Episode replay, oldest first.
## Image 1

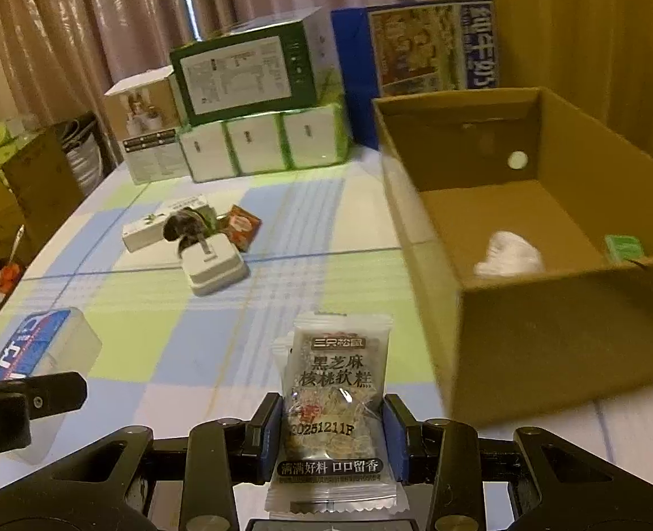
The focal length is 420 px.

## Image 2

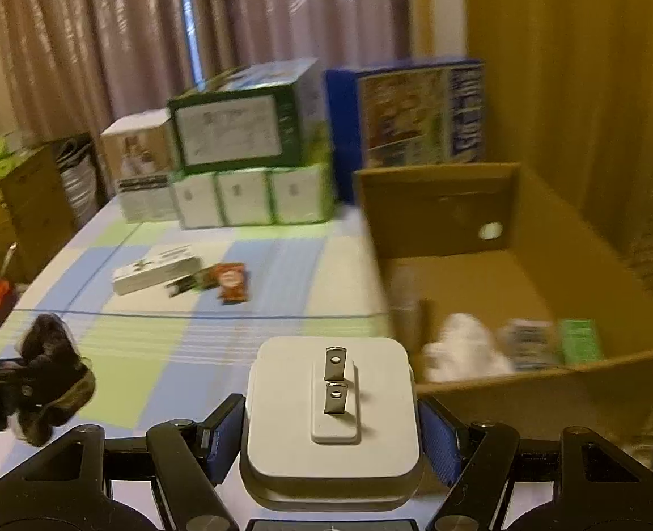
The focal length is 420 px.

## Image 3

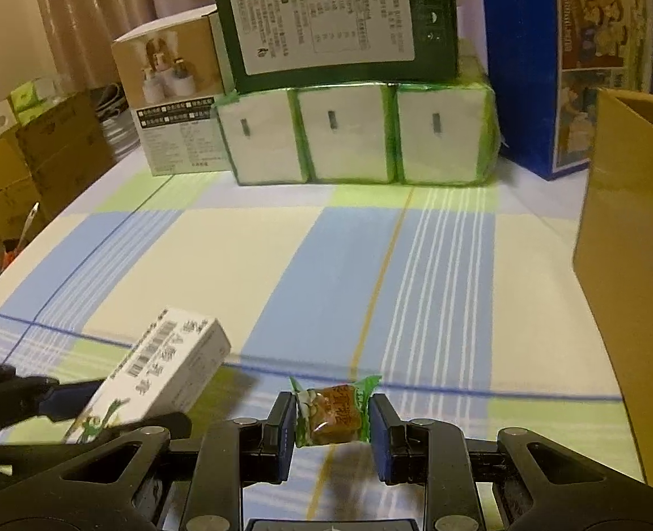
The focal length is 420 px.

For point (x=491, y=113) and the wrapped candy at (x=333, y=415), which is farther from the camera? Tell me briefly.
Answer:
Point (x=491, y=113) is further away.
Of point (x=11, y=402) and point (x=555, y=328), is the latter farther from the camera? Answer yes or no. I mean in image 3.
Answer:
yes
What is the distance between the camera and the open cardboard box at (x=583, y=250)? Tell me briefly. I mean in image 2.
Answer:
36.3 cm, roughly.
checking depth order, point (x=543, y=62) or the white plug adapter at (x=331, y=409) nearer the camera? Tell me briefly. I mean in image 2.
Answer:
That's the white plug adapter at (x=331, y=409).
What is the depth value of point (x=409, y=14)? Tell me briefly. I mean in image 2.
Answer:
The depth is 133.5 cm.
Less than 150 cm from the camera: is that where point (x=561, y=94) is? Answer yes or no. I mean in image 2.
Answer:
yes
